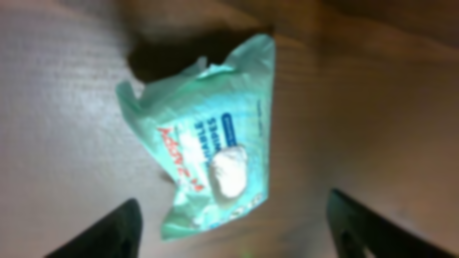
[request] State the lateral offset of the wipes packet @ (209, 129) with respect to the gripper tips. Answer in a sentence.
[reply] Measured sideways from the fingers, the position of the wipes packet @ (209, 129) is 0.8 cm to the left.
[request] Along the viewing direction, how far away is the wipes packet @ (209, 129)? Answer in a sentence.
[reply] Relative to the camera, the wipes packet @ (209, 129) sits at a depth of 10.1 cm.
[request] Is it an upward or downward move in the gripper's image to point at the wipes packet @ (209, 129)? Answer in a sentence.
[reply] From the wrist cam's viewpoint, getting the tool on the wipes packet @ (209, 129) means going up.
